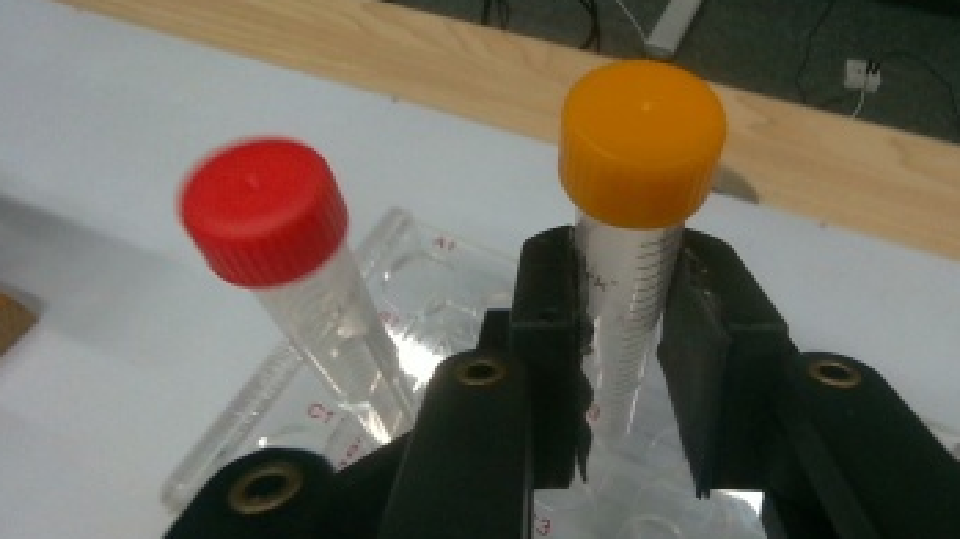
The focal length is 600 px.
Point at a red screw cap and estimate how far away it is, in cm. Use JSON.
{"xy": [262, 204], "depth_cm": 8.1}
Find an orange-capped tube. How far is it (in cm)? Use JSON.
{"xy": [642, 138], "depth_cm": 6.6}
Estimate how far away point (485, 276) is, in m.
0.144
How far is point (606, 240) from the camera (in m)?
0.081
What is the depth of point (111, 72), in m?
0.295
